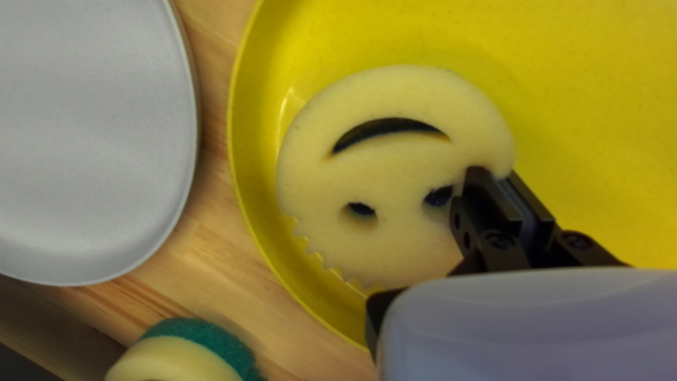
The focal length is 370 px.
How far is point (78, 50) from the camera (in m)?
0.202
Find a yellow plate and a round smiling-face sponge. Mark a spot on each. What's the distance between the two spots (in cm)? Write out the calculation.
Yellow plate: at (592, 91), depth ≈ 16.2 cm
Round smiling-face sponge: at (395, 170), depth ≈ 15.2 cm
Offset across the image ≈ 9.3 cm
Depth offset = 16.2 − 15.2 = 1.0 cm
Distance = √(offset across the image² + depth offset²) = √(9.3² + 1.0²) = 9.4 cm
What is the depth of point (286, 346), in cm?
25.8
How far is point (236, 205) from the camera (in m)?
0.224
